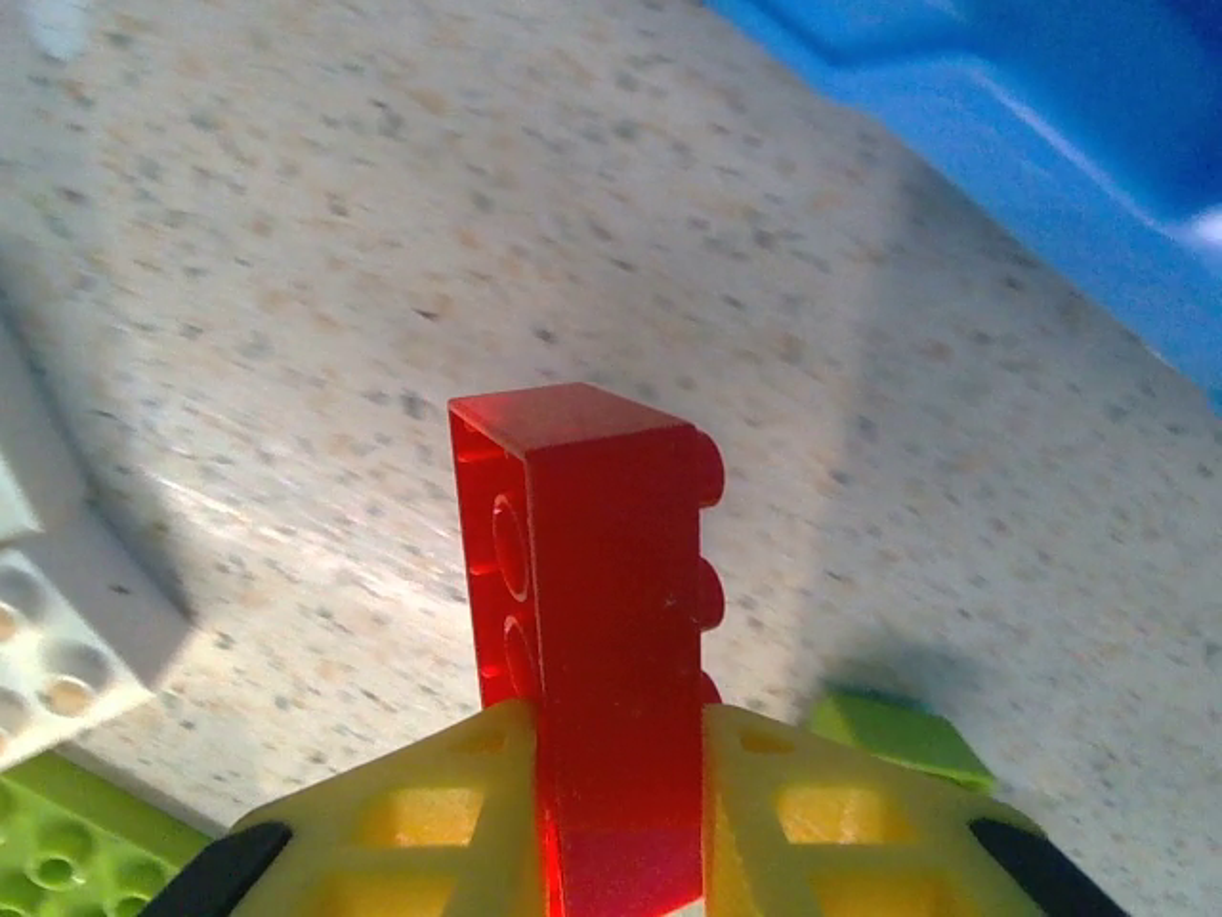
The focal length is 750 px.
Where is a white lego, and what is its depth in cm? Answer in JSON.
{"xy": [90, 635], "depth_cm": 11.8}
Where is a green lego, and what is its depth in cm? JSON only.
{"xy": [902, 734], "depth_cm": 15.3}
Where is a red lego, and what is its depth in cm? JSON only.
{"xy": [587, 486], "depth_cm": 7.7}
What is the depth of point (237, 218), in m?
0.117
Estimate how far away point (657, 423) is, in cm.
8.2
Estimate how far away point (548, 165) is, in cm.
12.0
